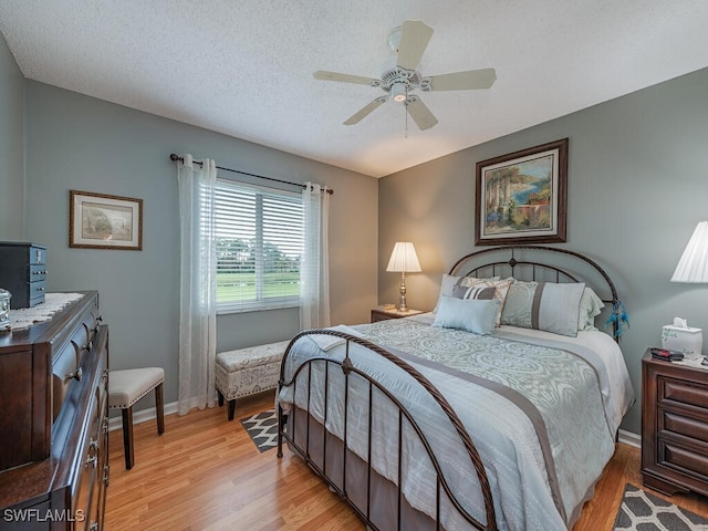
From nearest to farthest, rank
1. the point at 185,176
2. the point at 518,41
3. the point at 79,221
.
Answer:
the point at 518,41, the point at 79,221, the point at 185,176

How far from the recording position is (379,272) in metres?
4.43

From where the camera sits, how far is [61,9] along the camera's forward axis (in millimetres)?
1577

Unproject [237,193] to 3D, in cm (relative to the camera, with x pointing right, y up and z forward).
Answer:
(-121, 75, 312)

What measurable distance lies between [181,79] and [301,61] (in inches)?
35.7

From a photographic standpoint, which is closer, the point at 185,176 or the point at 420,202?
the point at 185,176

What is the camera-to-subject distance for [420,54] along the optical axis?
58.0 inches

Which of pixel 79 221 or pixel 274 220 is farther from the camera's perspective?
pixel 274 220

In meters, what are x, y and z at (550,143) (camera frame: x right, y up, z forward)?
(1.77, 1.10, 2.70)

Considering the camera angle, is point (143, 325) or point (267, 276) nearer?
point (143, 325)

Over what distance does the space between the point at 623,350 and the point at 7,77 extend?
457 centimetres

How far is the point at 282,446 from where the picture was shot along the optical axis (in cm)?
223

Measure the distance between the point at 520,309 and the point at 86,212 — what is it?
355 cm

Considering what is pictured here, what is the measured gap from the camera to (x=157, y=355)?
265 cm

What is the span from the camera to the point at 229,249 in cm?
306

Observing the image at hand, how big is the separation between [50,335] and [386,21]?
1.95 metres

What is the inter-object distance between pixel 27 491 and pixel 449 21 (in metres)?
2.30

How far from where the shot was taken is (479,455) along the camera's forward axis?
1.02 metres

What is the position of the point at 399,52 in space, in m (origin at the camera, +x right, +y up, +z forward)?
(0.22, 1.04, 1.47)

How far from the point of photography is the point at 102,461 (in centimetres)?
136

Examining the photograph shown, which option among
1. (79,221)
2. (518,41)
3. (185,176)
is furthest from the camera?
(185,176)

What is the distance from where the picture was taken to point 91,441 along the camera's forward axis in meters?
0.92

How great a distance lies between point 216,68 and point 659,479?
3.77 metres
